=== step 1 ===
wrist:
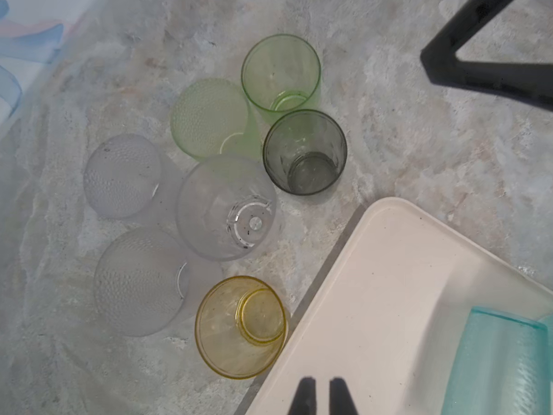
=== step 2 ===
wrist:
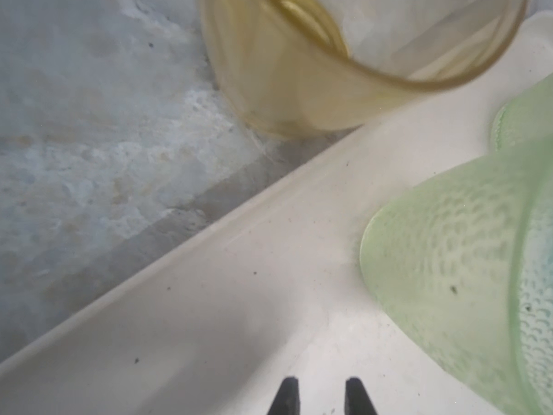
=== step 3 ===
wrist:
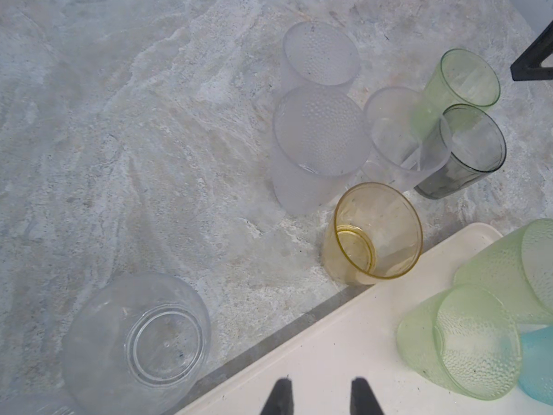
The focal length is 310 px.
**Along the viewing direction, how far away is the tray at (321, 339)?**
Around 26.4 cm

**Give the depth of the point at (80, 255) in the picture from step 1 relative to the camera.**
Around 38.6 cm

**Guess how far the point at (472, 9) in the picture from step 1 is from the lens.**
Around 10.0 cm

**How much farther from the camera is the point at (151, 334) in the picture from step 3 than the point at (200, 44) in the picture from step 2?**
13.5 cm

